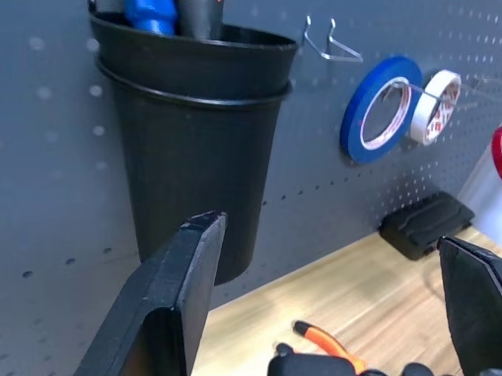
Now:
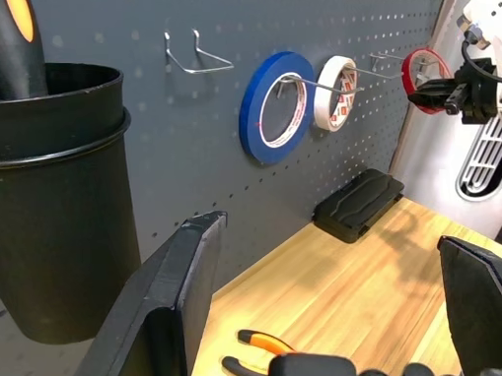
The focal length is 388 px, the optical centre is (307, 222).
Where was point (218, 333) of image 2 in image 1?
[274, 319]
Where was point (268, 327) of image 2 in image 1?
[323, 324]
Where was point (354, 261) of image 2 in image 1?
[415, 279]
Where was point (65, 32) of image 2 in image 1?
[229, 1]
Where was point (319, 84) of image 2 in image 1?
[427, 93]
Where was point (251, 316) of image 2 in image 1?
[308, 310]
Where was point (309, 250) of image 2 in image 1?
[371, 258]
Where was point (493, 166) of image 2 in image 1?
out of view
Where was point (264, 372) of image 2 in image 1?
hidden
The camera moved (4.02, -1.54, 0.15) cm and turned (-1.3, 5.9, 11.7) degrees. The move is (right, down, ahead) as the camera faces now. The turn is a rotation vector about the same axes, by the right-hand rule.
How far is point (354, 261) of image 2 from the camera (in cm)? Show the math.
Match in image 1: (415, 279)
Lens distortion: small
Without the rotation = (415, 279) rotated by (1.3, -5.9, -11.7) degrees = (381, 250)
Shift in x = 381 - 354 = 27 px
Pixels from centre = 381 - 307 = 74 px
Depth = (focal length × move right - pixels from centre × move ahead) / shift = (388 × 4.02 - 74 × 0.15) / 27 = (1559.76 - 11.1) / 27 = 1548.66 / 27 = 57.4 cm
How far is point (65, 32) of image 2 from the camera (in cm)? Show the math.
Match in image 1: (229, 1)
Lens distortion: small
Without the rotation = (229, 1) rotated by (1.3, -5.9, -11.7) degrees = (139, 7)
Shift in x = 139 - 65 = 74 px
Pixels from centre = 139 - 307 = -168 px
Depth = (focal length × move right - pixels from centre × move ahead) / shift = (388 × 4.02 - (-168) × 0.15) / 74 = (1559.76 - (-25.2)) / 74 = 1584.96 / 74 = 21.4 cm
